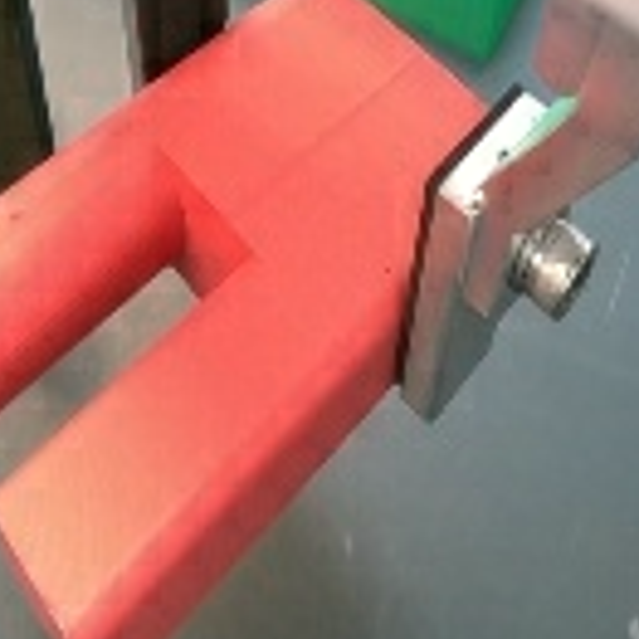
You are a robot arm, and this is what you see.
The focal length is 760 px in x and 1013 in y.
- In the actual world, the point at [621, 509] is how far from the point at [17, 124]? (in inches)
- 7.9 in
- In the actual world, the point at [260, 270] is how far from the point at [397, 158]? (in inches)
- 1.3 in
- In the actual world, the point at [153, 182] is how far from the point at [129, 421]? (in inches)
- 1.6 in
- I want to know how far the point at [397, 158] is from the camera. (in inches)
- 5.7 in
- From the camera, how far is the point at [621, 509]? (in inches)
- 8.9 in
